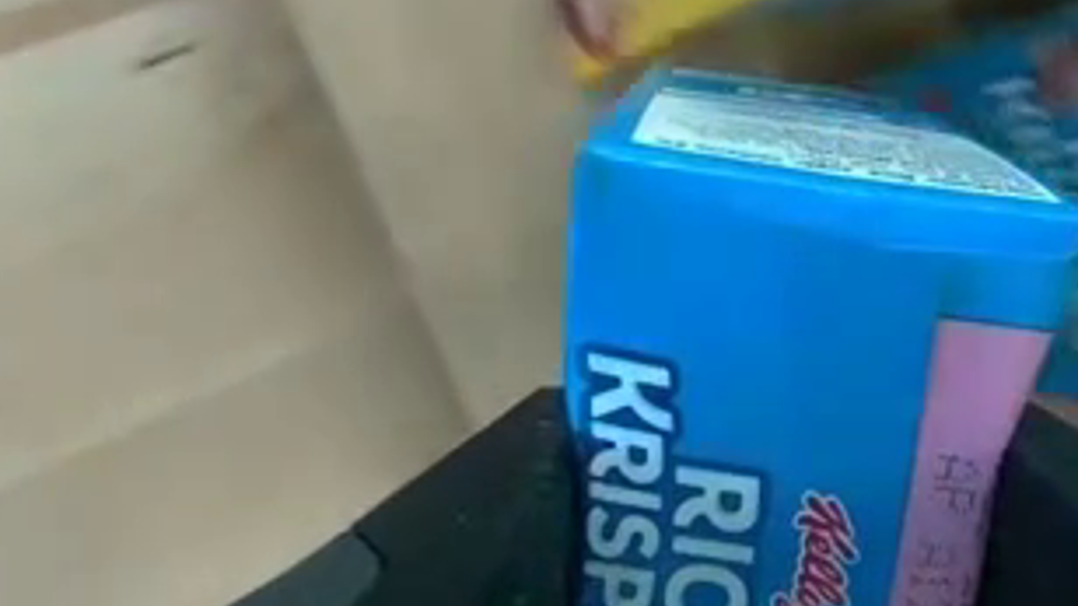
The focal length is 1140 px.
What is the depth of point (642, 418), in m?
0.09
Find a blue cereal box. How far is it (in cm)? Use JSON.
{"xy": [824, 257], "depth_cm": 8.8}
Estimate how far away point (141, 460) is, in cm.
25.6
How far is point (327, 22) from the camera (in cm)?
23.5
